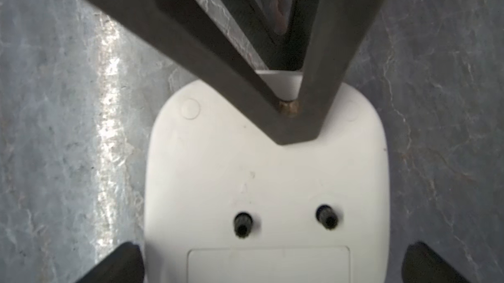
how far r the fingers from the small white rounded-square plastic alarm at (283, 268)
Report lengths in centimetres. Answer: 0.5 cm
